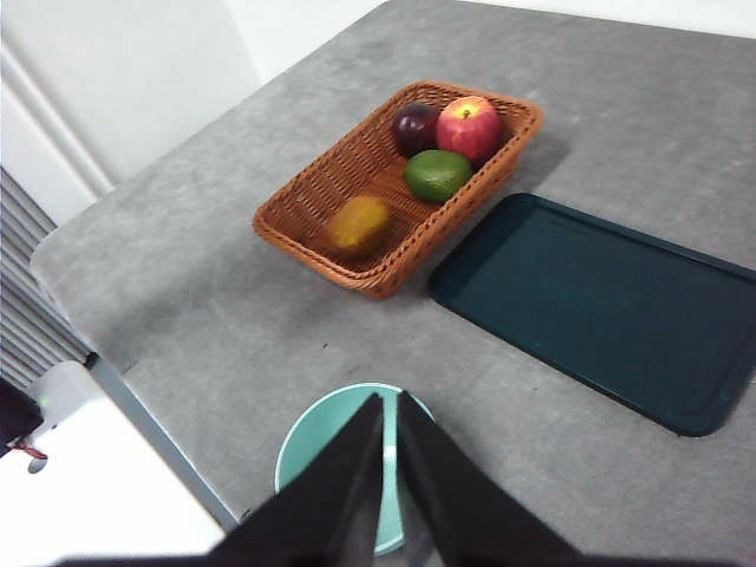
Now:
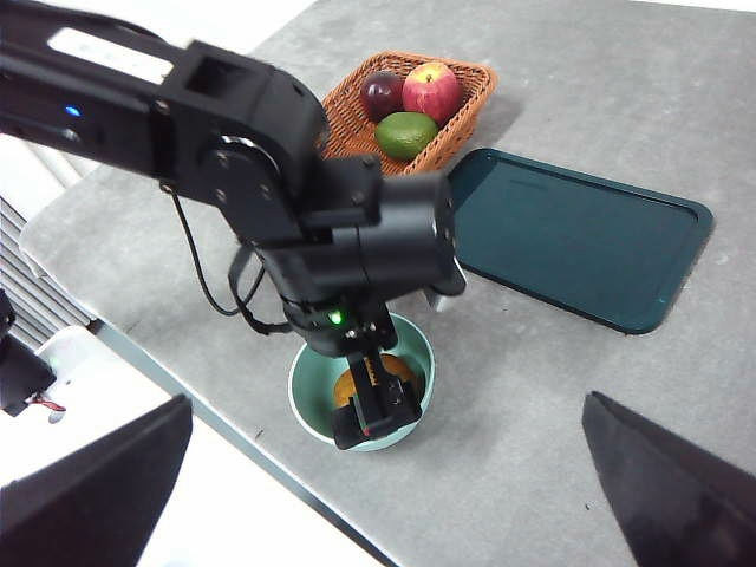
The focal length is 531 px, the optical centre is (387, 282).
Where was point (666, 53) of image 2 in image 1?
[738, 95]
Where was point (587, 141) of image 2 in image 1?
[642, 192]
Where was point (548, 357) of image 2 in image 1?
[584, 455]
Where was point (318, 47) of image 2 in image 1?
[355, 70]
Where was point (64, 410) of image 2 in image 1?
[46, 458]
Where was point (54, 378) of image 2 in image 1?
[41, 420]
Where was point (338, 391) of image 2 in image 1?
hidden
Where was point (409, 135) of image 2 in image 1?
[440, 176]
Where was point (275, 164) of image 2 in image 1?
moved
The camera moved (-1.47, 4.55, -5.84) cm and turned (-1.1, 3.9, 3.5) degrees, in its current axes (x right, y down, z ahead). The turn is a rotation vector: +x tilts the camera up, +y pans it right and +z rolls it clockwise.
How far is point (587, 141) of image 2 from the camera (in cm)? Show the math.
In image 1: (642, 192)
Lens distortion: small
Without the rotation = (642, 192) rotated by (1.1, -3.9, -3.5) degrees = (594, 170)
Disparity in y = 170 - 141 = 29 px
Pixels from centre = 170 - 282 = -112 px
Depth = (focal length × move down - pixels from centre × move ahead) / disparity = (531 × 4.55 - (-112) × (-5.84)) / 29 = (2416.05 - 654.08) / 29 = 1761.97 / 29 = 60.8 cm
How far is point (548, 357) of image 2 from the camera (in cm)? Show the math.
In image 1: (584, 455)
Lens distortion: small
Without the rotation = (584, 455) rotated by (1.1, -3.9, -3.5) degrees = (552, 429)
Disparity in y = 429 - 357 = 72 px
Pixels from centre = 429 - 282 = 147 px
Depth = (focal length × move down - pixels from centre × move ahead) / disparity = (531 × 4.55 - 147 × (-5.84)) / 72 = (2416.05 - (-858.48)) / 72 = 3274.53 / 72 = 45.5 cm
